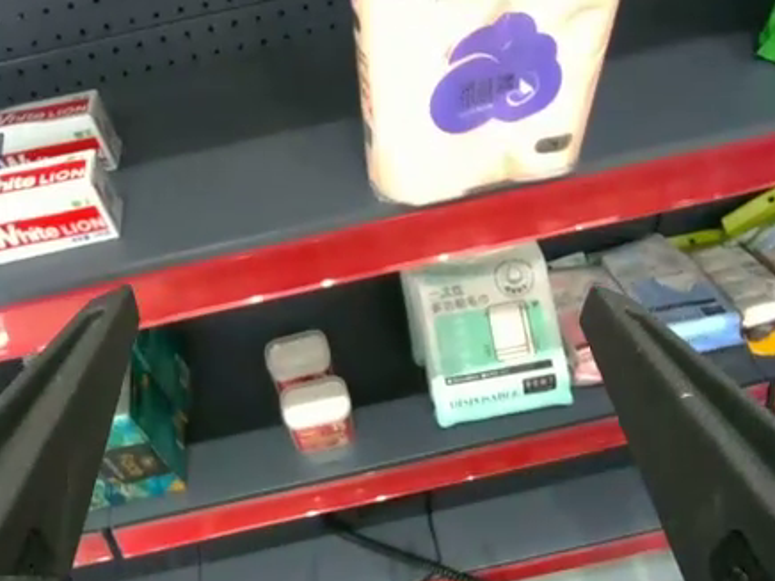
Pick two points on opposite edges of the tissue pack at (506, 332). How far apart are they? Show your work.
Actual span ≈ 16.9 cm
Opposite edges: (423, 351), (555, 322)
Apparent span = √((555 - 423)² + (351 - 322)²) = 135 px
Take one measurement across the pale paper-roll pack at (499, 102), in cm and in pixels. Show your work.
Actual span ≈ 14.9 cm
Opposite edges: (361, 102), (591, 102)
Apparent span = 591 - 361 = 230 px
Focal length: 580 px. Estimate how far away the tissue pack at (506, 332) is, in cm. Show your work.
Depth = focal length · actual span / apparent span = 580 · 16.9 / 135 = 72.6 cm
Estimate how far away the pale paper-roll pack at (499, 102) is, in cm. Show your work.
Depth = focal length · actual span / apparent span = 580 · 14.9 / 230 = 37.6 cm
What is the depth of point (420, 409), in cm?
74.1
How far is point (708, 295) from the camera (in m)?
0.771
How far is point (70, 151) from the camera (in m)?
0.473
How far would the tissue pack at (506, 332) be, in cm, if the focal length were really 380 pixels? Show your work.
Depth = focal length · actual span / apparent span = 380 · 16.9 / 135 = 47.6 cm
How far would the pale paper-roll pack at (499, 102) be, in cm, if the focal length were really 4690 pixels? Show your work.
Depth = focal length · actual span / apparent span = 4690 · 14.9 / 230 = 303.8 cm
